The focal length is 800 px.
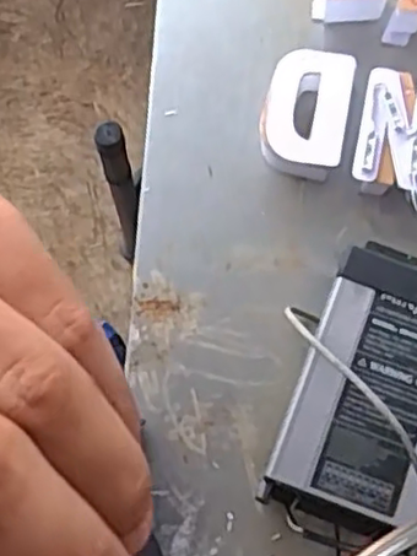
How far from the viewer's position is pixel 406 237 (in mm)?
566

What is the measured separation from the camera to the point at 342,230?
57.4 cm

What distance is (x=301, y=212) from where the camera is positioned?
0.580 metres

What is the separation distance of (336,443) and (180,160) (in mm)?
235

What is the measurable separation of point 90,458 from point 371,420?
0.395m

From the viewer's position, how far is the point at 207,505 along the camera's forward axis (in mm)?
566

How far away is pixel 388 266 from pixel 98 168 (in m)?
0.935

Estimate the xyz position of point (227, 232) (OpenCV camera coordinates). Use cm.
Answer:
(1.4, -3.4, 58.8)

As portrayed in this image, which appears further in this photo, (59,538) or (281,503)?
(281,503)

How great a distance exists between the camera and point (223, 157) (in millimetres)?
596

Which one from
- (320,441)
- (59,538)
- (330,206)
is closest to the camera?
(59,538)

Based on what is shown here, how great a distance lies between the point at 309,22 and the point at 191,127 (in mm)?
125

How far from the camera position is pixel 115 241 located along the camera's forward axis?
1363 millimetres

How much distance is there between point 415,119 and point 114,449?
44.9 centimetres

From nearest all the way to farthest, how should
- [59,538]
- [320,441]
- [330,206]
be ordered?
[59,538], [320,441], [330,206]

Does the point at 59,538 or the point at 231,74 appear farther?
the point at 231,74

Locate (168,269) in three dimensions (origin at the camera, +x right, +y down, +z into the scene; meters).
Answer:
(-0.028, -0.007, 0.591)

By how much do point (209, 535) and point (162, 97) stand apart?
31.8 centimetres

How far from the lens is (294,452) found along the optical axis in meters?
0.523

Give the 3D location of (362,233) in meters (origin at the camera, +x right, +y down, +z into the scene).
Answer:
(0.111, -0.032, 0.570)

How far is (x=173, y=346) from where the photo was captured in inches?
22.93

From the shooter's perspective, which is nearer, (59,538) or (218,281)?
(59,538)

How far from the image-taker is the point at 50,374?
14.3cm
